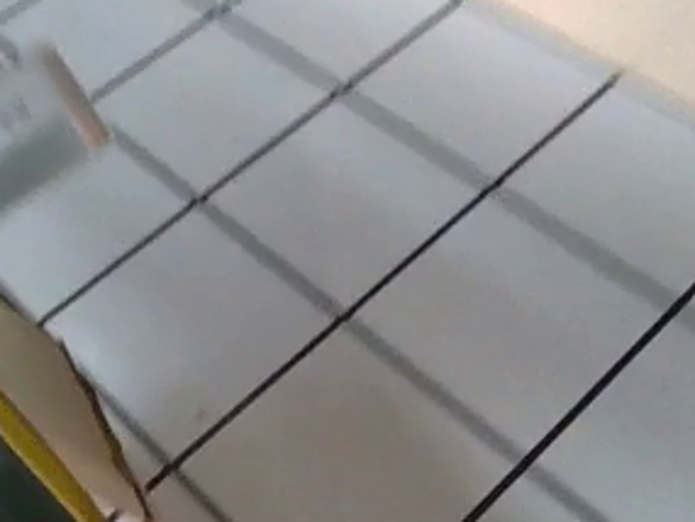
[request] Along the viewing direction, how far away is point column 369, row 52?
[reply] about 0.53 meters
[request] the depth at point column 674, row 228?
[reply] about 0.45 meters
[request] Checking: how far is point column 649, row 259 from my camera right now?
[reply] about 0.44 meters
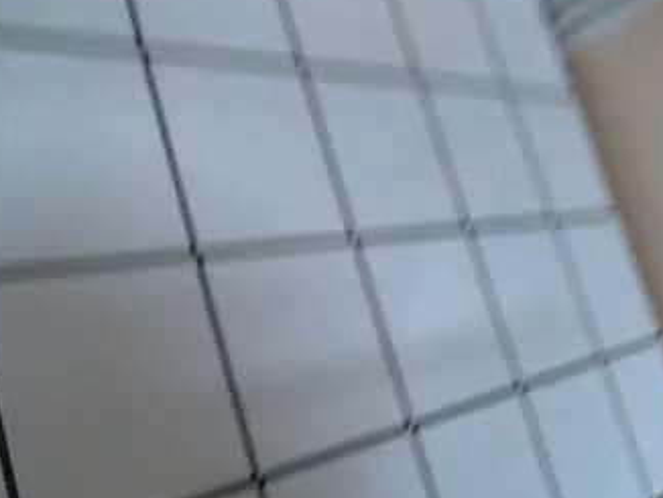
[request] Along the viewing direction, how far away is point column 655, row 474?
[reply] about 0.54 meters
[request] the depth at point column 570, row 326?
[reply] about 0.53 meters
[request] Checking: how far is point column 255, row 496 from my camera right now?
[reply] about 0.33 meters
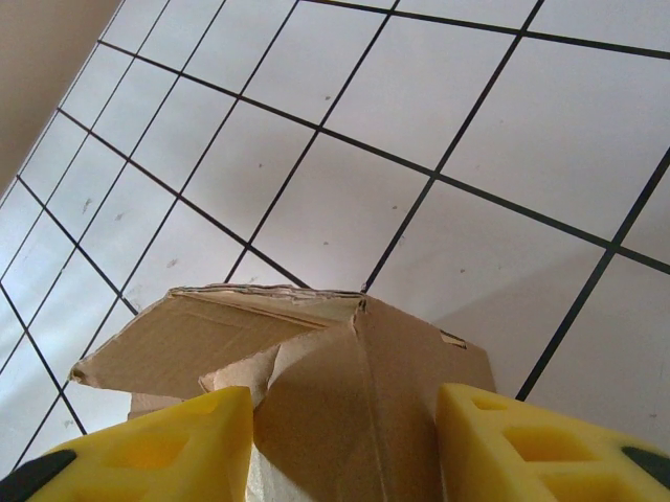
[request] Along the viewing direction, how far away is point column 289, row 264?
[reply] about 0.28 meters
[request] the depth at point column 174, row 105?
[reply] about 0.40 meters
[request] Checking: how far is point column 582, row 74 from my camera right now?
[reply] about 0.22 meters
